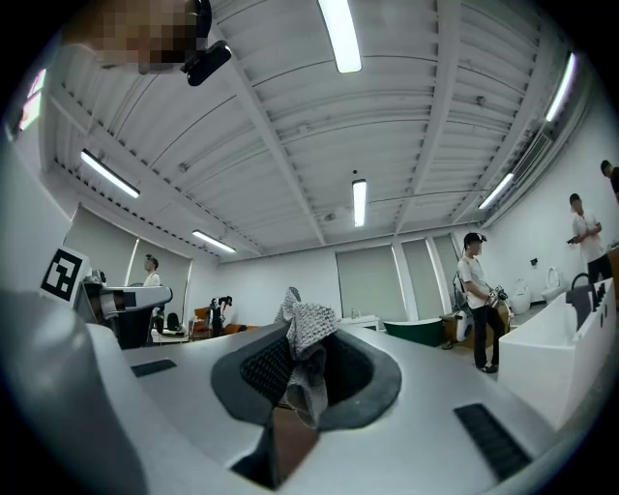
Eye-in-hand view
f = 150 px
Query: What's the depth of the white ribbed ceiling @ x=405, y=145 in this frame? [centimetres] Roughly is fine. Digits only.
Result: 148
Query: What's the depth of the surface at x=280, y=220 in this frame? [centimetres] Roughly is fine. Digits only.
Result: 303
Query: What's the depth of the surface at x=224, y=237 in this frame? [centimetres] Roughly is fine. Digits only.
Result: 344
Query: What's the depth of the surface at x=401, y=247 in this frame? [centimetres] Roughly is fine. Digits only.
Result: 342
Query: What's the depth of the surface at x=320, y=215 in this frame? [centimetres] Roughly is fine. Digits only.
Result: 294
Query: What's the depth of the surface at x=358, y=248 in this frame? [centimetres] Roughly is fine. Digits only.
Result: 375
